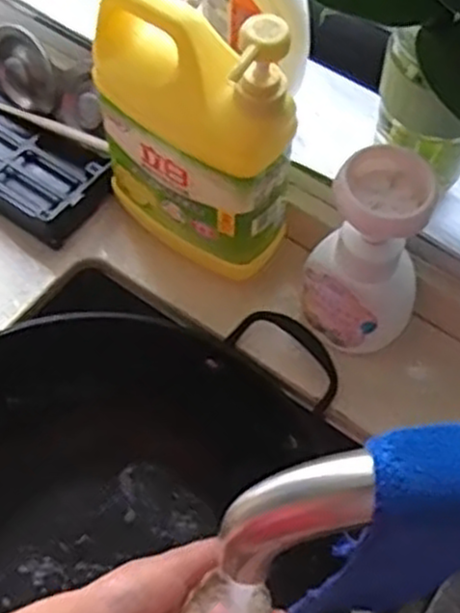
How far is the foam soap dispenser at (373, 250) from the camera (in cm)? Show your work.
Endpoints: (389, 145), (346, 353)
Actual span ≈ 15.0 cm
Apparent span = sqrt((389 - 346)^2 + (353 - 145)^2) = 212 px
Focal length ≈ 780 px
Distance = focal length * actual span / apparent span = 780 * 15.0 / 212 = 55.2 cm
